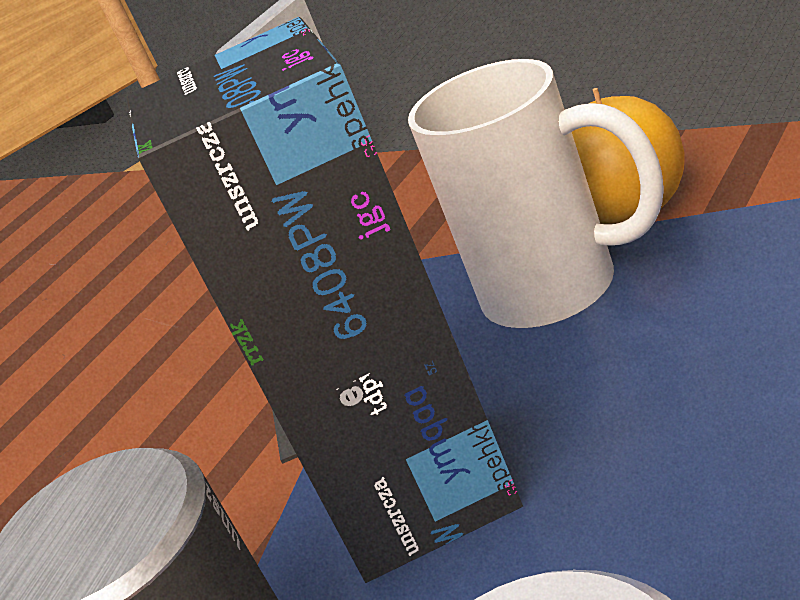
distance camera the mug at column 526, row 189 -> 50.7 cm.
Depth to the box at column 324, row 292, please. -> 38.5 cm.
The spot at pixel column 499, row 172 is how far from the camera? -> 50.1 cm.
